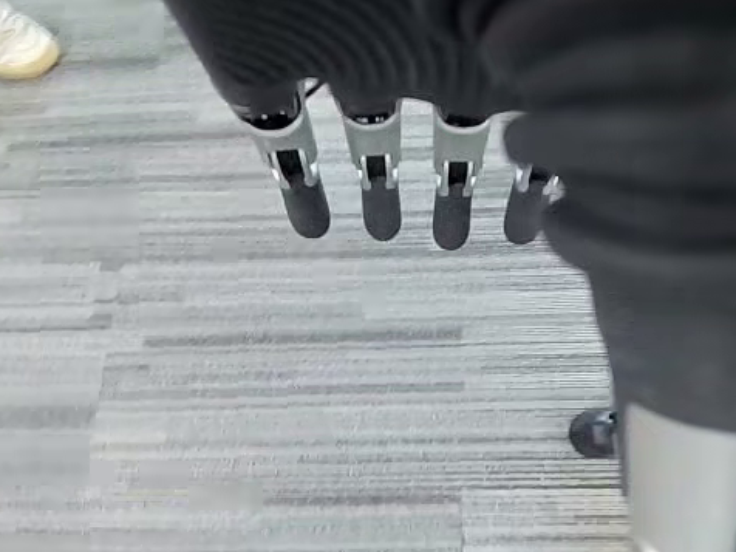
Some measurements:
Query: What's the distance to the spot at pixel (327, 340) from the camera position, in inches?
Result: It's about 26.2 inches away.
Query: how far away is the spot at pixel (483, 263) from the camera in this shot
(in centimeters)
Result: I'd estimate 66.8 centimeters.
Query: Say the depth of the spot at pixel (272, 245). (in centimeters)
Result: It's about 72.5 centimeters away.
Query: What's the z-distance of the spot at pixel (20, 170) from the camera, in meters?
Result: Roughly 0.820 meters from the viewpoint.
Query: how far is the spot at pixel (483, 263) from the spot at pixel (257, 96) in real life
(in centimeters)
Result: Roughly 59.3 centimeters in a straight line.
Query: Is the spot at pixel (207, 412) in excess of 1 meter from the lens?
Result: no
